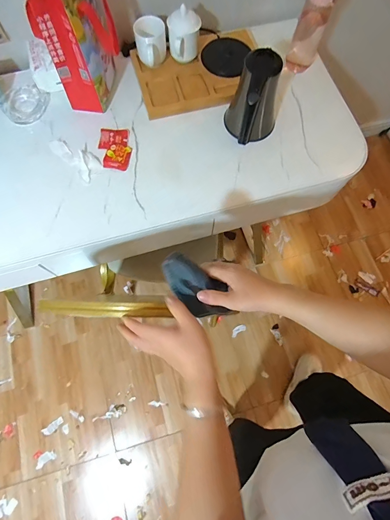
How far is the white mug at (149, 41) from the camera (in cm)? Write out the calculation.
Opposite edges: (148, 15), (151, 68)
Actual size ~ 14.4 cm
Apparent size = sqrt((151 - 148)**2 + (68 - 15)**2) = 53 px
Focal length ~ 300 px
Depth = focal length * actual size / apparent size = 300 * 14.4 / 53 = 81.5 cm
